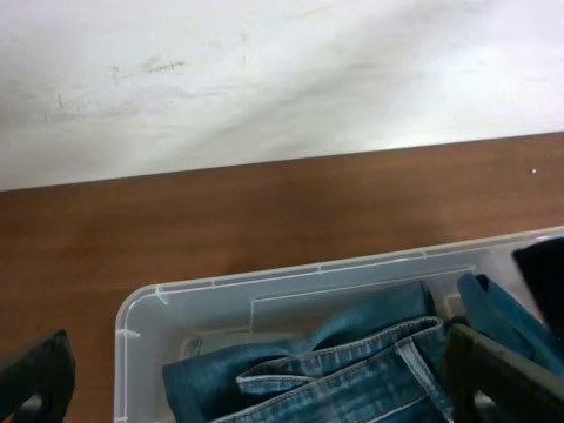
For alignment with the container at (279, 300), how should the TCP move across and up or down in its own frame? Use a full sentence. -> Aligning the claw with the container at (279, 300) in the gripper's own frame takes 0.016 m right and 0.130 m down.
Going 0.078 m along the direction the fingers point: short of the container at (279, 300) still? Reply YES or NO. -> YES.
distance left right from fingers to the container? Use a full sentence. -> Centering the tool tip on the container calls for a sideways translation of 0.016 m right.
